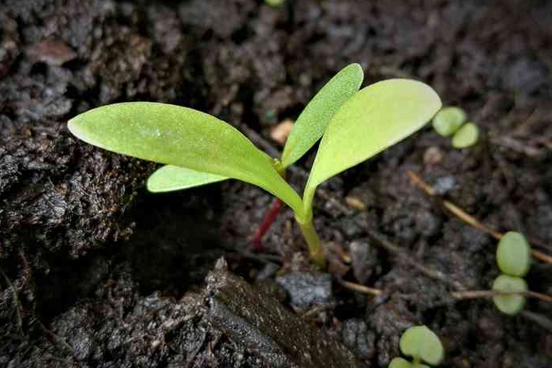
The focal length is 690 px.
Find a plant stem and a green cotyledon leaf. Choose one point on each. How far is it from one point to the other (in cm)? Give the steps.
Plant stem: at (312, 242), depth ≈ 7.0 cm
Green cotyledon leaf: at (181, 142), depth ≈ 6.0 cm
Offset in the image plane ≈ 1.6 cm
Depth offset = 7.0 - 6.0 = 1.0 cm
Distance = √(offset in the image plane² + depth offset²) = √(1.6² + 1.0²) = 1.9 cm
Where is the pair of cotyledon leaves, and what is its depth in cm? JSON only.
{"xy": [240, 156], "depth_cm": 6.2}
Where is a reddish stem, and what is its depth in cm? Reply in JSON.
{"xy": [266, 224], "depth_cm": 7.4}
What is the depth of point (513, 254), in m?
0.070
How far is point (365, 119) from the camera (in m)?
0.058
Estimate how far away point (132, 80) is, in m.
0.076
